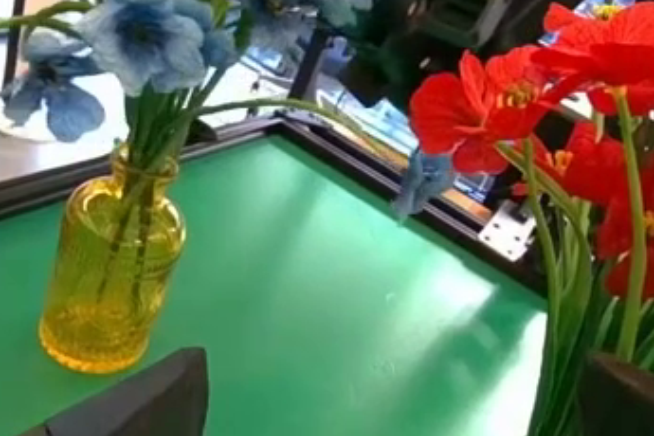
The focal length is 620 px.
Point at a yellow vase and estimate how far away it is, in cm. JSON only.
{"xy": [124, 222], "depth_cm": 31.4}
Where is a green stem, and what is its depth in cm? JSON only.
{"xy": [632, 306], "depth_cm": 17.2}
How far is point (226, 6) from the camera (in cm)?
25.3
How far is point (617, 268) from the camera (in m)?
0.173
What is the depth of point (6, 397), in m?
0.335
